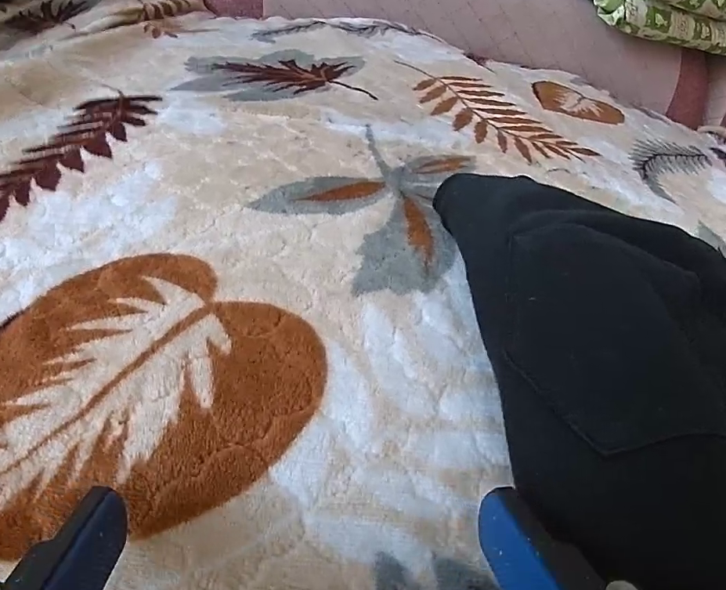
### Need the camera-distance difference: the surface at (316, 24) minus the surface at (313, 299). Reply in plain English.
Seen from the camera, the surface at (316, 24) lies further off than the surface at (313, 299) by about 29.8 cm.

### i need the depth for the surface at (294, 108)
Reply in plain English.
The distance from the camera to the surface at (294, 108) comes out to 30.4 cm.

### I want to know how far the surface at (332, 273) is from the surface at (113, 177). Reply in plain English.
The distance of the surface at (332, 273) from the surface at (113, 177) is about 12.8 cm.

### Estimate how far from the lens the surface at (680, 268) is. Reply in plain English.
From where the picture was taken, the surface at (680, 268) is about 16.3 cm away.

